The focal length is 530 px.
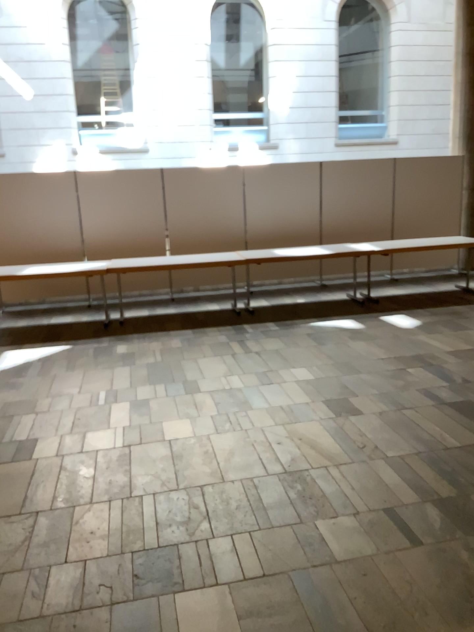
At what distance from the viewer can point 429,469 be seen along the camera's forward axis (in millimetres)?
2924

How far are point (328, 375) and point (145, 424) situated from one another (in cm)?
161

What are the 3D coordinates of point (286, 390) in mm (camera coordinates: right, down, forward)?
(396, 637, 4168)

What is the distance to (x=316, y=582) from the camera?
2.12m

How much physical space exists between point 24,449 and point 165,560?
4.99 ft

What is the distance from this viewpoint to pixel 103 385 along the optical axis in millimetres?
4461

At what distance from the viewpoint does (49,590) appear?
2.16 metres

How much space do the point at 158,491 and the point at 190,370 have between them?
196cm

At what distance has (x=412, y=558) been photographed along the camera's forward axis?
224 centimetres

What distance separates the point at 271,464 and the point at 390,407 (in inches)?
44.8

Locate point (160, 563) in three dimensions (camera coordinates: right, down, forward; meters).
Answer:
(-0.32, 1.09, 2.28)

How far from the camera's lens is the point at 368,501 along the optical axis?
2654 millimetres

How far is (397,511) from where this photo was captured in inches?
101

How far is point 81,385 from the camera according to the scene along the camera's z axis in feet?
14.7

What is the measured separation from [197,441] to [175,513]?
0.77 meters

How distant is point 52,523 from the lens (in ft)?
8.52

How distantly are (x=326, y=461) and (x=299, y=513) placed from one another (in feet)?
1.74

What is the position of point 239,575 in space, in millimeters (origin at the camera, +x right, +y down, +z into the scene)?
(14, 1098, 2189)
